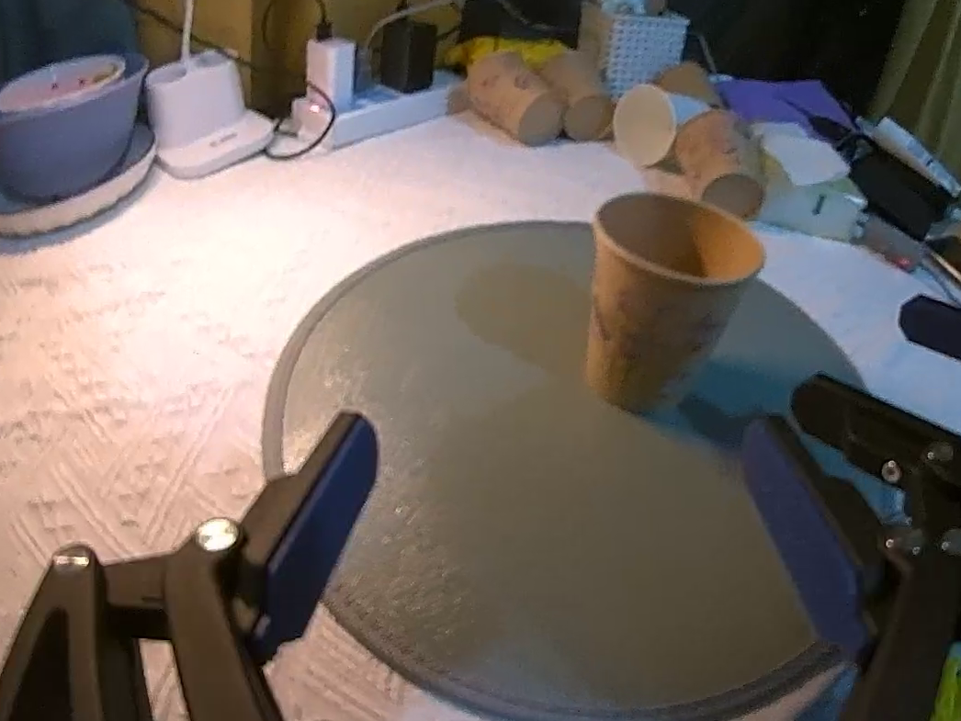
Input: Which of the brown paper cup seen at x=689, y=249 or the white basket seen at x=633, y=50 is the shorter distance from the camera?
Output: the brown paper cup
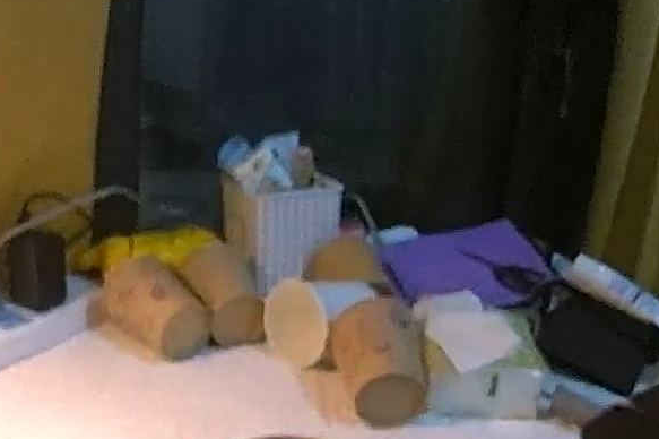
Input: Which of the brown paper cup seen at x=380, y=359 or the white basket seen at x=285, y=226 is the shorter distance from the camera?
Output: the brown paper cup
